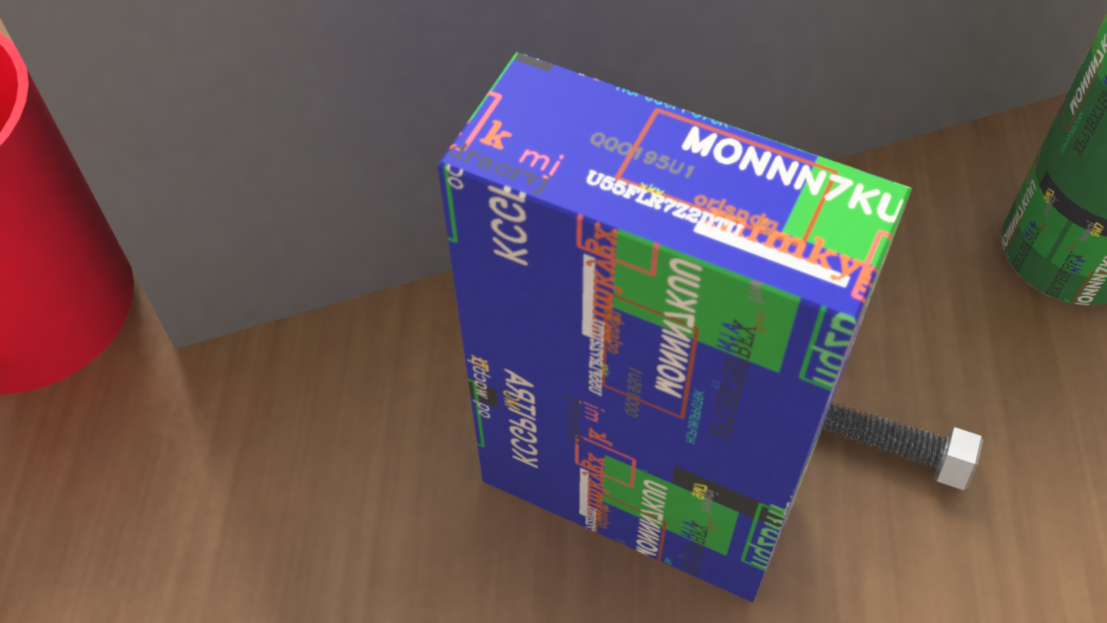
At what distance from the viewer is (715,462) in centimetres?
32.1

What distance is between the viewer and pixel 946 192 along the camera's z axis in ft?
1.559

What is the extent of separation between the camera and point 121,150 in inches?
13.93

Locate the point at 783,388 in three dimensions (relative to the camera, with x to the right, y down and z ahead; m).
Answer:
(0.053, 0.018, 0.277)

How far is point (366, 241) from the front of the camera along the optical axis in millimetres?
427

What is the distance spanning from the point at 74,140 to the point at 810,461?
25.6 cm

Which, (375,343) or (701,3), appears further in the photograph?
(375,343)

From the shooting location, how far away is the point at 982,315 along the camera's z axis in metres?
0.443

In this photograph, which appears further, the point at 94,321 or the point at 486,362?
the point at 94,321

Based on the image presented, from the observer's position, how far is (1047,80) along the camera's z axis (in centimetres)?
49.0

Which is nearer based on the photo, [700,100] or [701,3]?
[701,3]

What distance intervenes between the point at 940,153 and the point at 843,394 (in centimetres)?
12.3

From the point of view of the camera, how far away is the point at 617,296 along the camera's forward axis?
0.278 metres

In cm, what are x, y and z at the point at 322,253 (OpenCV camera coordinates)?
(-8.2, -2.0, 42.4)

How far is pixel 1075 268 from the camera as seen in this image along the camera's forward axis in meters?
0.425

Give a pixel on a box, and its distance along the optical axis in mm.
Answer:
(654, 311), 277 mm

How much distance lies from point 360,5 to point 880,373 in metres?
0.222

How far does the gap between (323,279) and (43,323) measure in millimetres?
95
